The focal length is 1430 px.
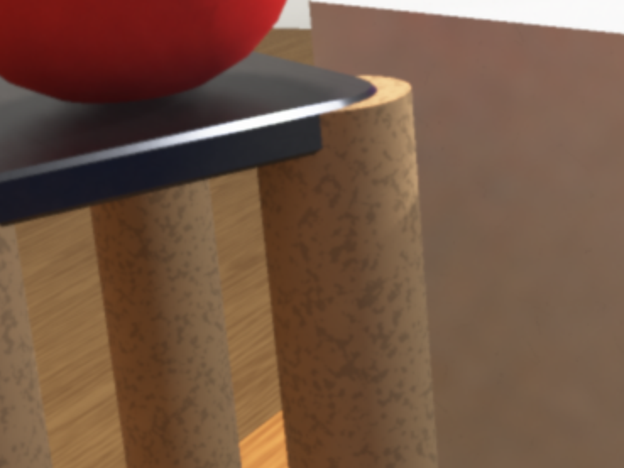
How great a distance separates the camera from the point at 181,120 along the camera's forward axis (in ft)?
0.748

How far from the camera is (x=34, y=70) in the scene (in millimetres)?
226

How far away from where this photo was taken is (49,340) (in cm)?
269.9

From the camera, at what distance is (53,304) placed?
9.472 feet

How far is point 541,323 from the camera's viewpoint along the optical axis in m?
0.296

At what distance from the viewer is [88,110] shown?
242 mm

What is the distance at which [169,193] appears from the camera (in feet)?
1.026

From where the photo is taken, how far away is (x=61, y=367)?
8.414 ft

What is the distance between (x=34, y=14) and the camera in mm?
216
